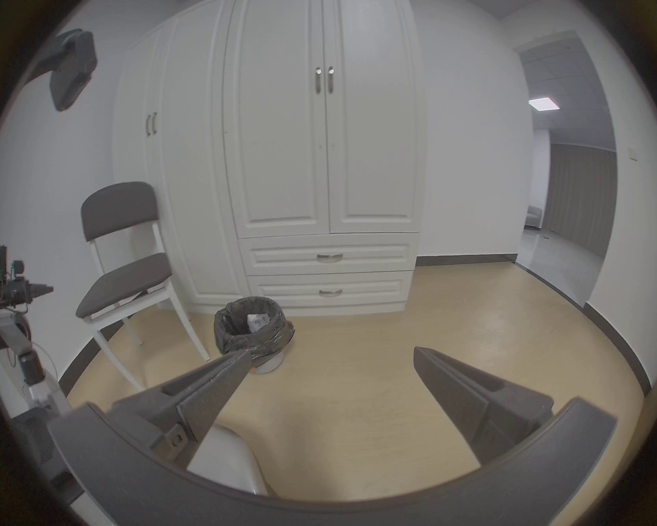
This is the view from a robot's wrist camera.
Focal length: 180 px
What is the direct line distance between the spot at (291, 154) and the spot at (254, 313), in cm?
Around 63 cm.
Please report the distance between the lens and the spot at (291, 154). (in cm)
Around 58 cm.
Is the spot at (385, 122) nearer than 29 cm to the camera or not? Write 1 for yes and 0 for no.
0
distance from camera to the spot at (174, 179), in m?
Around 0.58 m.
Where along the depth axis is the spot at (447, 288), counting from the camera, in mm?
Around 1091 mm.
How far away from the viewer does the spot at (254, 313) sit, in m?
Around 0.67 m.
